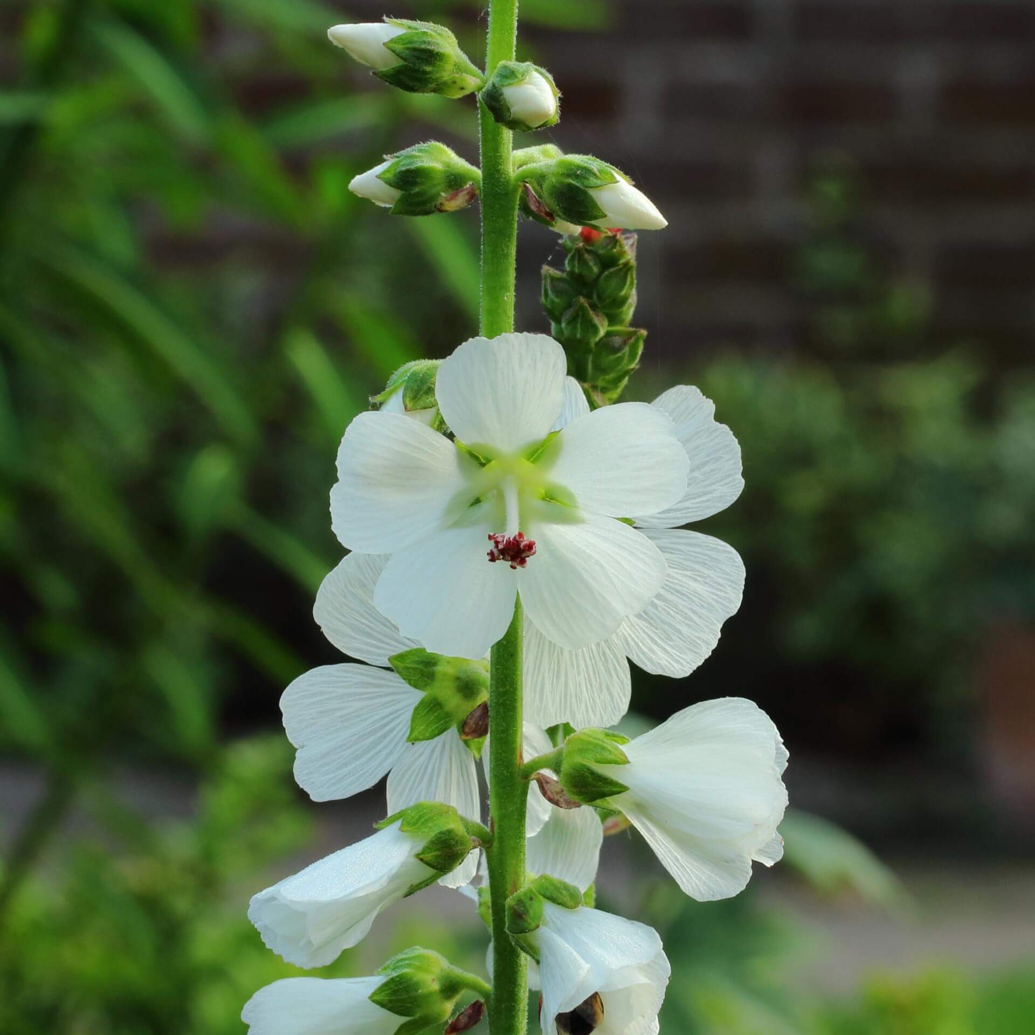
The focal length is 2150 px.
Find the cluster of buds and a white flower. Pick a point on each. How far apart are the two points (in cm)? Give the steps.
Cluster of buds: pixel (596, 310), depth ≈ 17.6 cm
White flower: pixel (508, 502), depth ≈ 16.4 cm
Difference in the image plane ≈ 1.7 cm
Depth difference = 17.6 − 16.4 = 1.2 cm
Straight-line distance = √(difference in the image plane² + depth difference²) = √(1.7² + 1.2²) = 2.1 cm
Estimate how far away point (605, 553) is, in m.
0.161
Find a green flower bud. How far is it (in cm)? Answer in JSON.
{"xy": [412, 55], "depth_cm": 16.9}
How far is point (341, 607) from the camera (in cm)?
17.1
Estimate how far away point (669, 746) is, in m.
0.169
